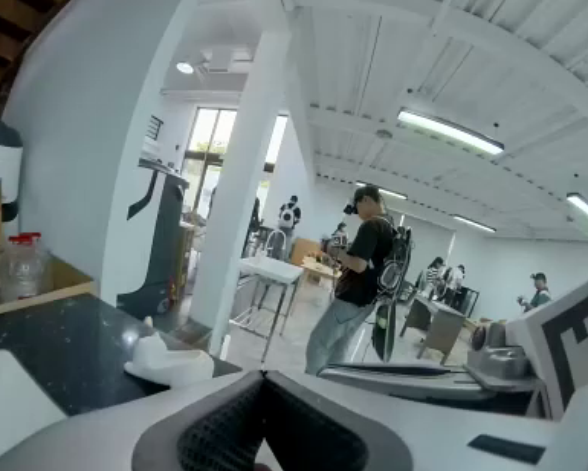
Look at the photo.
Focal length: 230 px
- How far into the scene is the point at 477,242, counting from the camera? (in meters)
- 4.593 meters
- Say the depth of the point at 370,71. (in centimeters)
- 216.0 centimeters
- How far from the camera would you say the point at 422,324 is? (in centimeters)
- 326.6 centimeters
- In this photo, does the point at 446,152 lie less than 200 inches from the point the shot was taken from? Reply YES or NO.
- YES
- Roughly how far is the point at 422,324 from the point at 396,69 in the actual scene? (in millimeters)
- 3383 millimeters
